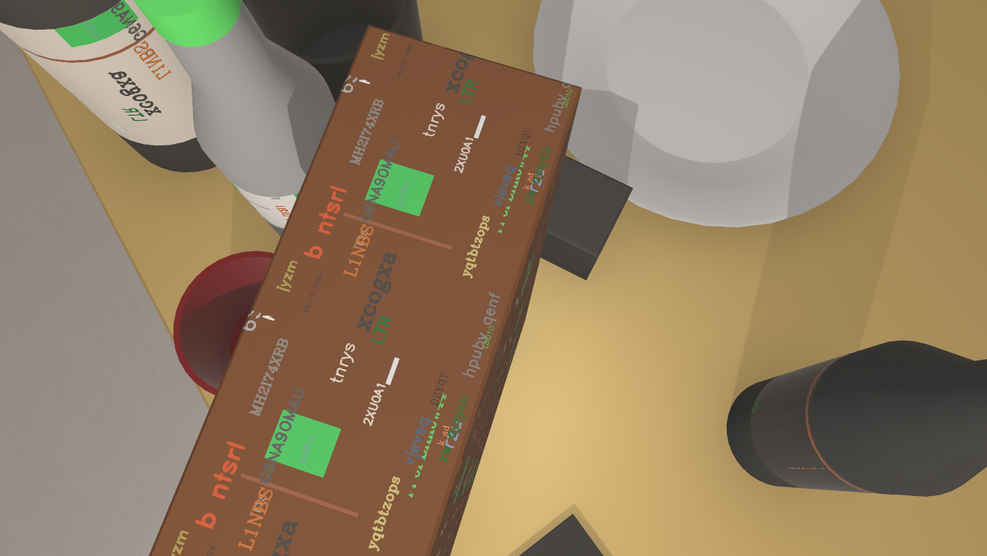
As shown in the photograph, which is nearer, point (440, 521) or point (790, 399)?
point (440, 521)

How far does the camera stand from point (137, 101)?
14.71 inches

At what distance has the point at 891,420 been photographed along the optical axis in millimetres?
266

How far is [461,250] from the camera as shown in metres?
0.158

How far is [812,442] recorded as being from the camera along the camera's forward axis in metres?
0.314

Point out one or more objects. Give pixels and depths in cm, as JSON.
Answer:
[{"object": "block", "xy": [582, 217], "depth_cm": 39.9}]

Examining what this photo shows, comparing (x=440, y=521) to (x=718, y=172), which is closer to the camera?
(x=440, y=521)

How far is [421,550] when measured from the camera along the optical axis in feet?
0.470

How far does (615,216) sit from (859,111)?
0.182m

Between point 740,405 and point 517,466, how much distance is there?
128mm

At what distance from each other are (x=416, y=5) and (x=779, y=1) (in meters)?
0.248

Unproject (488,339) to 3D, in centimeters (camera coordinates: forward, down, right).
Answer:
(15.4, 1.3, -0.1)

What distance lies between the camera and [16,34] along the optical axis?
1.043ft

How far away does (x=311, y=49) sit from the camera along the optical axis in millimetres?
477

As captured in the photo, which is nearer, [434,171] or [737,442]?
[434,171]

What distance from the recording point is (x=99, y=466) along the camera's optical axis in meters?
1.157

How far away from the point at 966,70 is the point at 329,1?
409mm

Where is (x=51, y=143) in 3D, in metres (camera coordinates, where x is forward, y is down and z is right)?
(1.290, -0.234, -0.768)
